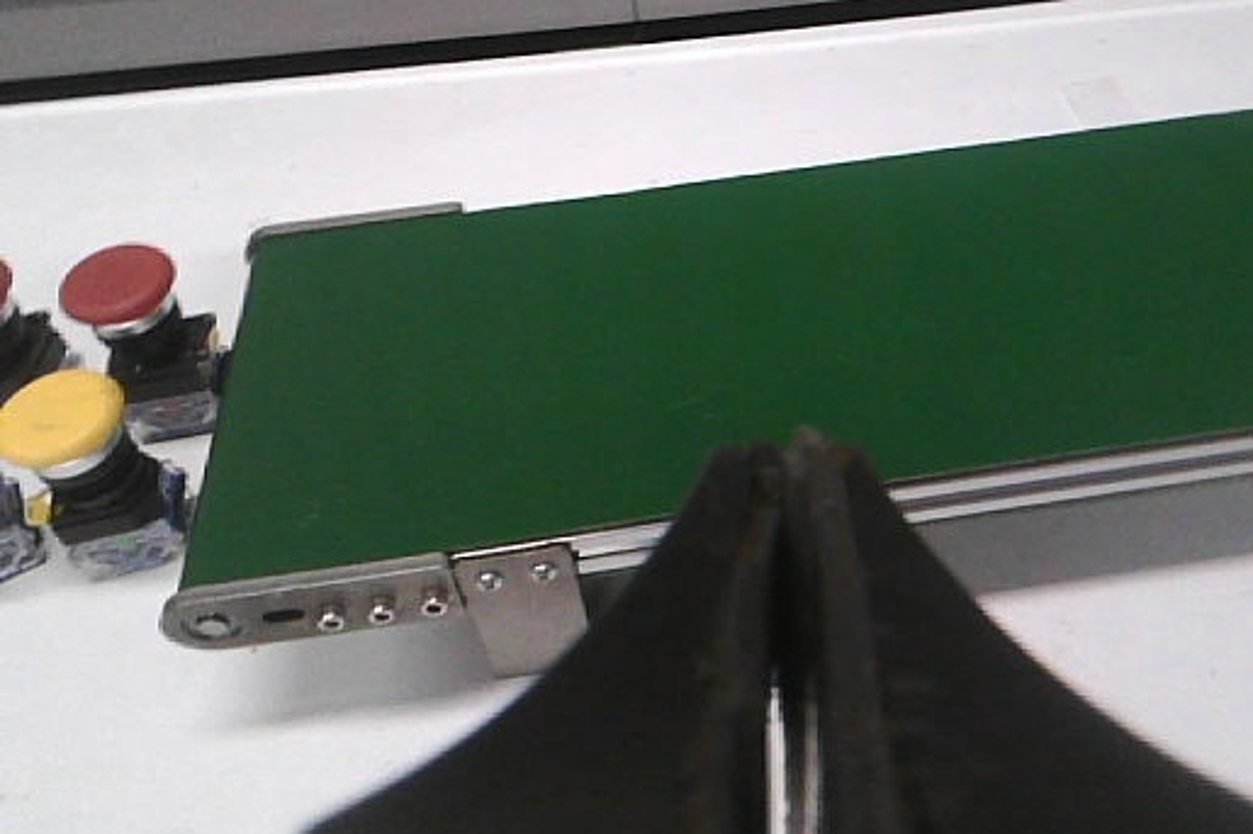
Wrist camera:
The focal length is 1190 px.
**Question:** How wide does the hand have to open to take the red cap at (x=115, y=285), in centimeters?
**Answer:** Something like 3.7 cm.

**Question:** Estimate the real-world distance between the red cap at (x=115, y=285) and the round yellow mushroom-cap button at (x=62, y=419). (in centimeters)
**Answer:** Approximately 6.0 cm.

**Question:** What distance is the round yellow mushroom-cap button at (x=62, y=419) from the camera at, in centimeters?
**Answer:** Approximately 37.6 cm.

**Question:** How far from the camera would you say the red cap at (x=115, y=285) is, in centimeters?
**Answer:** About 41.9 cm from the camera.

